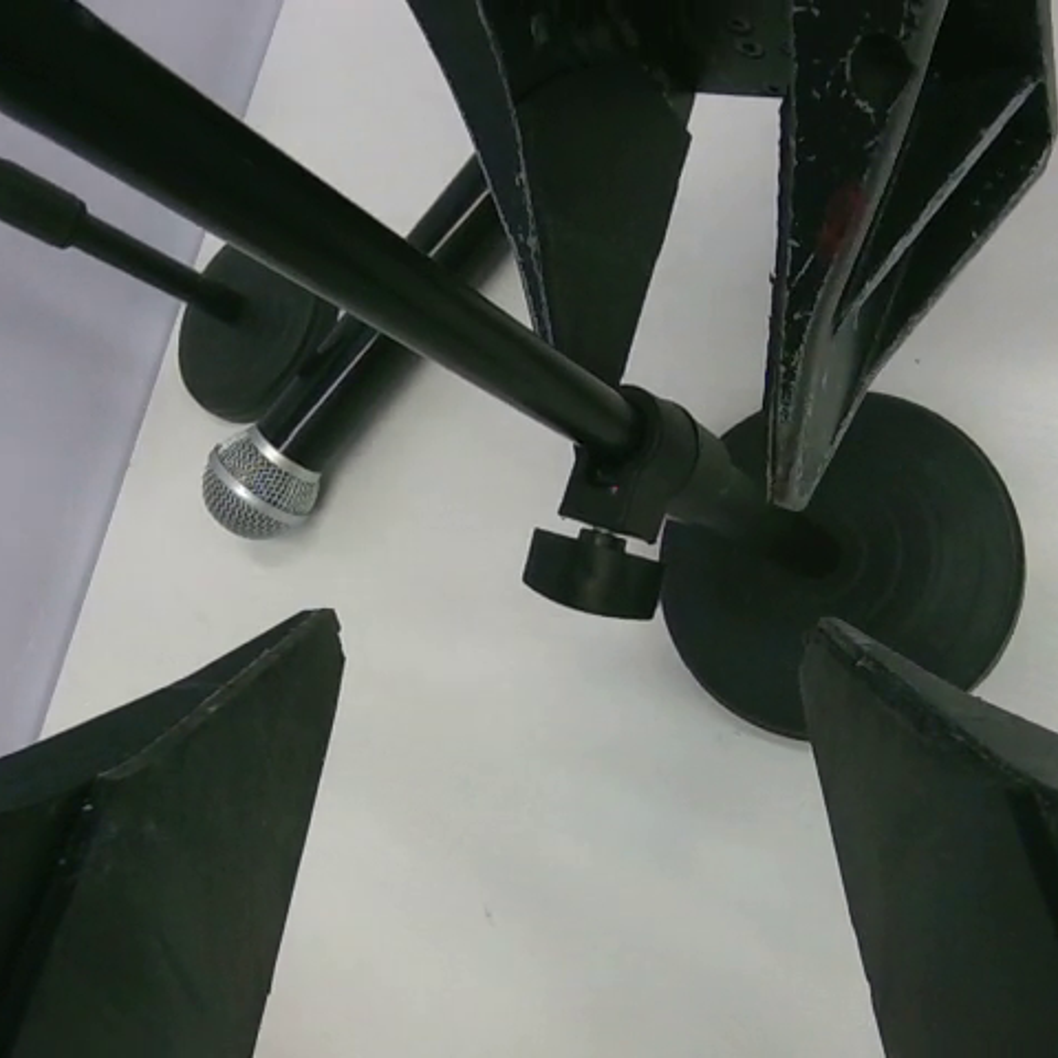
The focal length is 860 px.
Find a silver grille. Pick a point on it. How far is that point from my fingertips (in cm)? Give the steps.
Where the fingertips would meet: pixel (565, 641), depth ≈ 14.9 cm
Silver grille: pixel (256, 494), depth ≈ 37.5 cm
Ahead = object depth − fingertip depth = 37.5 − 14.9 = 22.6 cm
Right of the fingertips ≈ -13.3 cm
Down from the fingertips ≈ -3.5 cm
Distance = √(ahead² + right² + down²) = √(22.6² + (-13.3)² + (-3.5)²) = 26.5 cm
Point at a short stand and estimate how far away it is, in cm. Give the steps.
Pixel: (913, 505)
Opposite edges: (701, 684), (1004, 486)
Size in the image = √((1004 − 701)² + (684 − 486)²) = 362 px
Physical size ≈ 11.0 cm
Depth = focal length × physical size / size in the image = 860 × 11.0 / 362 = 26.1 cm
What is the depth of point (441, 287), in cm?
11.2
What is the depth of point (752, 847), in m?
0.276
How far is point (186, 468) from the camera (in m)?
0.472
